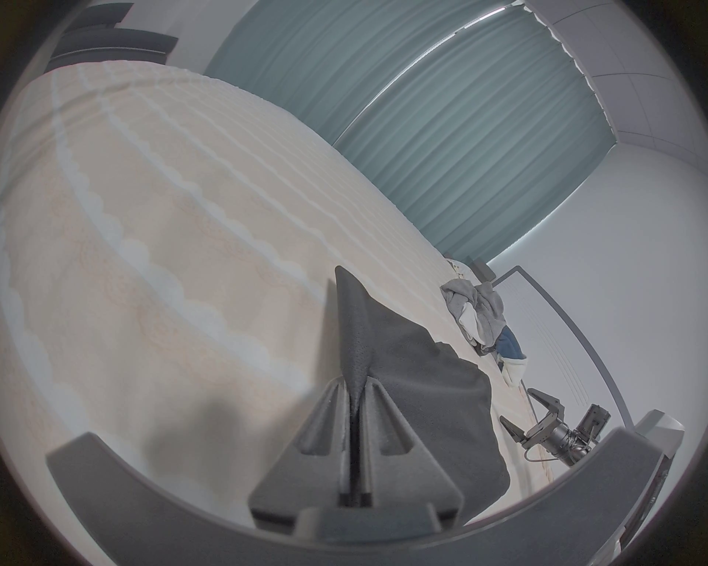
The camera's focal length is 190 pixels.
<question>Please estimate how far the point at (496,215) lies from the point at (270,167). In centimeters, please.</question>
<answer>183.4 cm</answer>
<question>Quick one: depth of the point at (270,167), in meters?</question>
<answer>0.249 m</answer>
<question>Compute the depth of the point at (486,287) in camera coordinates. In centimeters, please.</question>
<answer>51.9 cm</answer>
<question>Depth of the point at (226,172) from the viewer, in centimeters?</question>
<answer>16.8 cm</answer>
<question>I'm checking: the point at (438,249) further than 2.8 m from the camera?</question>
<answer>no</answer>
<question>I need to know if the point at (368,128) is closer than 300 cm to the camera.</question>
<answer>yes</answer>
